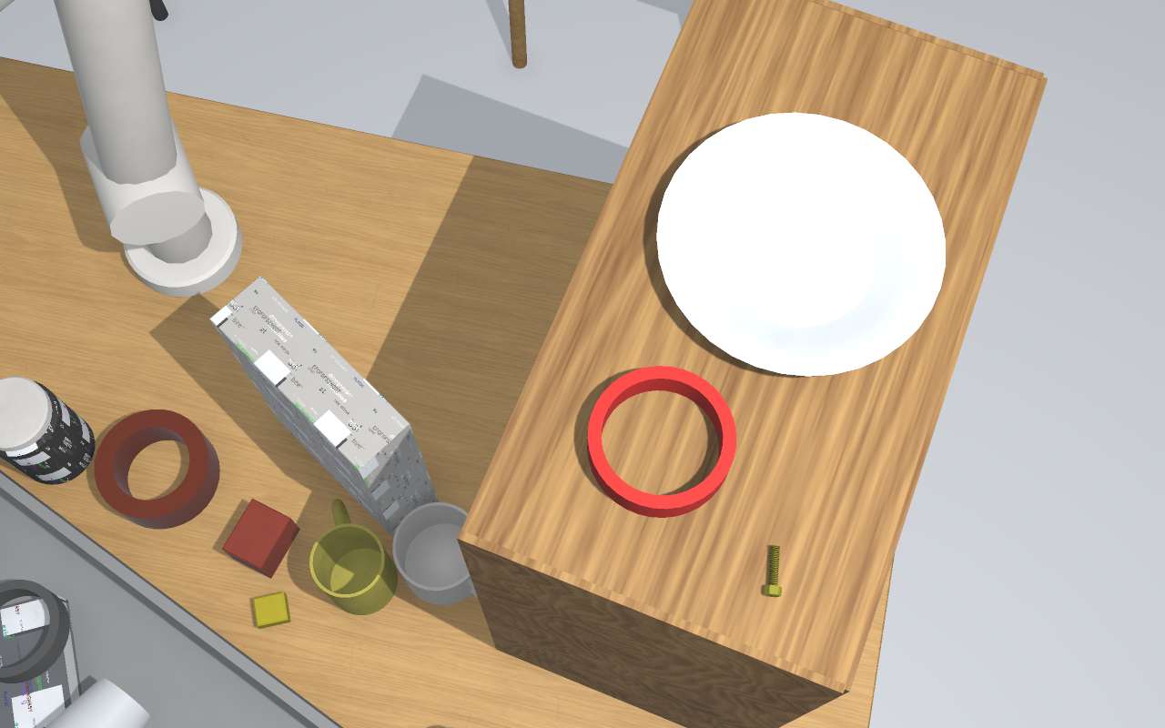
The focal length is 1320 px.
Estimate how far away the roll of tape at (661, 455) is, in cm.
83.9
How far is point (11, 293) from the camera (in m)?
1.436
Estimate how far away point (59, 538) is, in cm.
134.3
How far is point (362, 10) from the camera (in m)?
2.535
